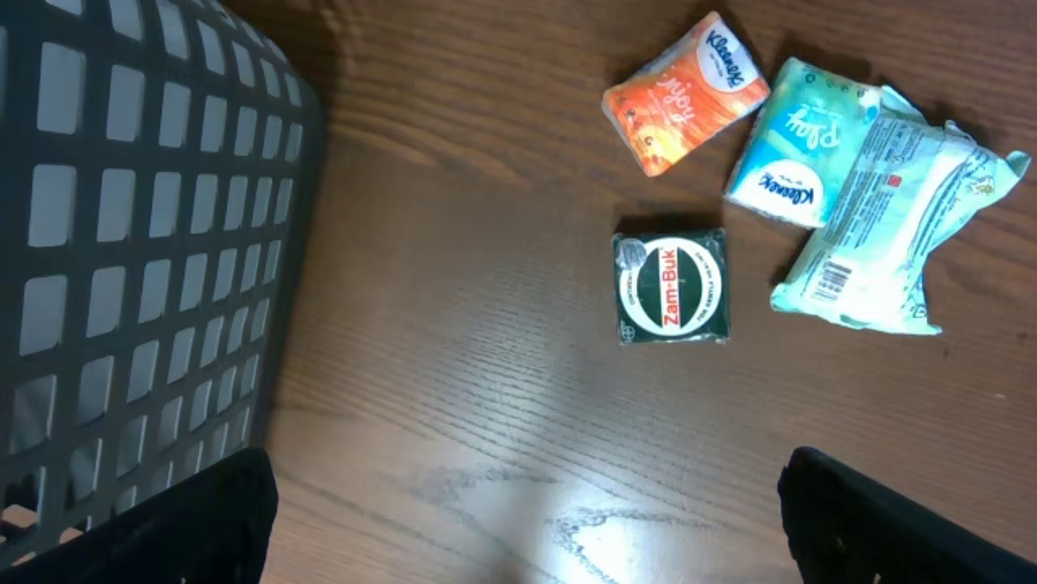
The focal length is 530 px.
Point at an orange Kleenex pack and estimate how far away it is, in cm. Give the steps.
Location: (700, 88)
Edges: (622, 136), (747, 51)
Apparent size = sqrt((747 - 622)^2 + (136 - 51)^2) = 151 px
Physical size: about 7.4 cm
Depth = focal length * physical size / apparent size = 530 * 7.4 / 151 = 26.0 cm
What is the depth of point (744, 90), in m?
0.269
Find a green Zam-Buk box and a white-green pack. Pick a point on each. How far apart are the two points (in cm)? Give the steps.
Green Zam-Buk box: pixel (671, 266), depth: about 29.3 cm
White-green pack: pixel (927, 177), depth: about 25.2 cm
Gap across the image: about 12.1 cm
Depth gap = 29.3 - 25.2 = 4.1 cm
Distance = sqrt(gap across the image^2 + depth gap^2) = sqrt(12.1^2 + 4.1^2) = 12.8 cm
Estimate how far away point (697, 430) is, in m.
0.329
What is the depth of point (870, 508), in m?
0.071
